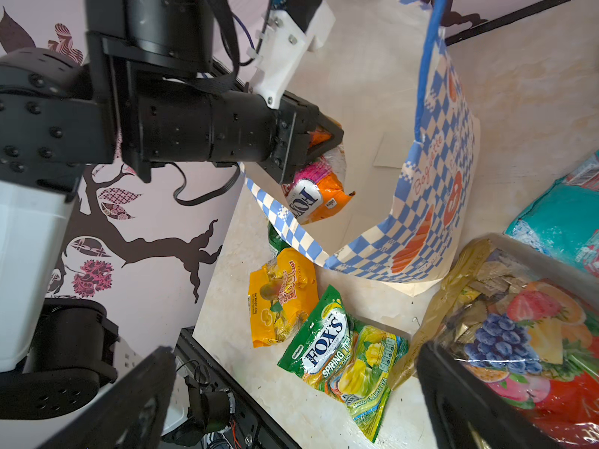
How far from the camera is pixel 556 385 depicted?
0.220 m

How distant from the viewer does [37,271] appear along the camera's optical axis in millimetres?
197

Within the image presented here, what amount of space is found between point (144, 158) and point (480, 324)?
33.5cm

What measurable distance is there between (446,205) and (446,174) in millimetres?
36

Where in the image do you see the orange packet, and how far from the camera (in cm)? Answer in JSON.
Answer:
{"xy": [315, 198], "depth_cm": 27.6}

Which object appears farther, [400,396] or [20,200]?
[400,396]

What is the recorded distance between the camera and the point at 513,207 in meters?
0.333

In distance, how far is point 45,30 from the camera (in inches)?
19.41

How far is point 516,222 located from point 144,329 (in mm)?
834

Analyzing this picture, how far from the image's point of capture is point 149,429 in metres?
0.083

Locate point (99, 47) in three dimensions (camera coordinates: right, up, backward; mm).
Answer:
(-120, 99, -146)

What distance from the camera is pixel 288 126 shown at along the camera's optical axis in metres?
0.222

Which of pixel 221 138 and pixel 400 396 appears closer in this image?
pixel 221 138

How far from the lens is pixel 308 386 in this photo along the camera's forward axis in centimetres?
45.4

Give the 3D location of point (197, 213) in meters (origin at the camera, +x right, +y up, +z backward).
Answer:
(-0.313, 0.035, -0.770)

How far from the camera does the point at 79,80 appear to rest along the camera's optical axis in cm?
15.7

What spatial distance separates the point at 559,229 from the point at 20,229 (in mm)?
485

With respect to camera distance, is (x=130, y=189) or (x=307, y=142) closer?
(x=307, y=142)
